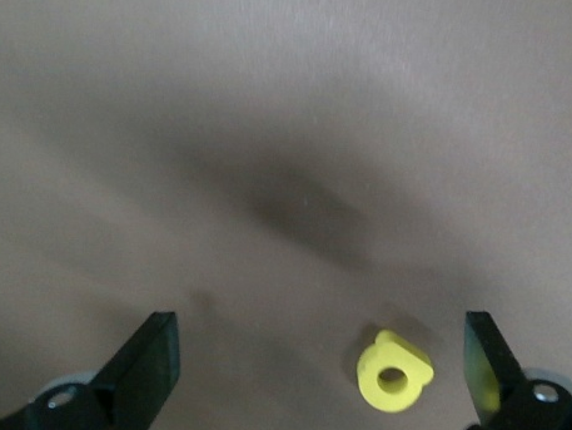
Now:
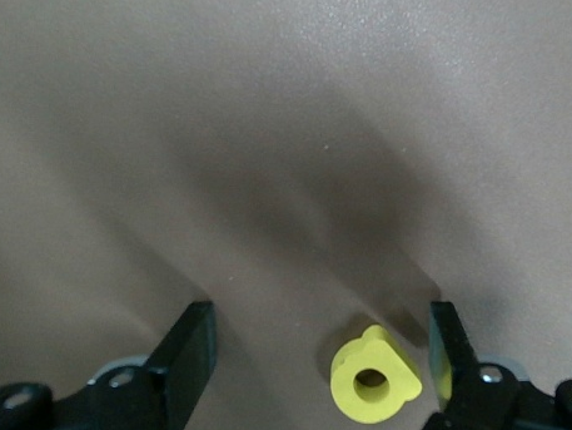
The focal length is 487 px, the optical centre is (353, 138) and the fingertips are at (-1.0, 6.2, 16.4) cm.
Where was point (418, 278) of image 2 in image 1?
[420, 280]
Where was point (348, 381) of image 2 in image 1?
[372, 381]
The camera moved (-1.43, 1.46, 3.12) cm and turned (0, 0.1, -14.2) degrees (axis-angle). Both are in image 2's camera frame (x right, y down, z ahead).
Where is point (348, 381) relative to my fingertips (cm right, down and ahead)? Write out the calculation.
Match in image 1: (372, 381)
Lens distortion: small
Corrected for the turn = (372, 381) rotated by (0, -0.1, 14.2) degrees = (311, 378)
Shift in x = 311 - 348 = -37 px
Pixels from centre = 311 - 353 = -42 px
Depth = (focal length · move right - pixels from centre · move ahead) / shift = (487 · (-1.43) - (-42) · 3.12) / (-37) = (-696.41 - (-131.04)) / (-37) = -565.37 / (-37) = 15.3 cm
Right of the camera = (x - centre x) · depth / focal length = (348 - 353) · 15.3 / 487 = -0.2 cm
Down from the camera = (y - centre y) · depth / focal length = (381 - 138) · 15.3 / 487 = 7.6 cm
Offset = (right, down, depth) - fingertips = (-0.2, 7.6, 15.3) - (-1.0, 6.2, 16.4) = (0.8, 1.4, -1.1) cm
Between the fingers? maybe
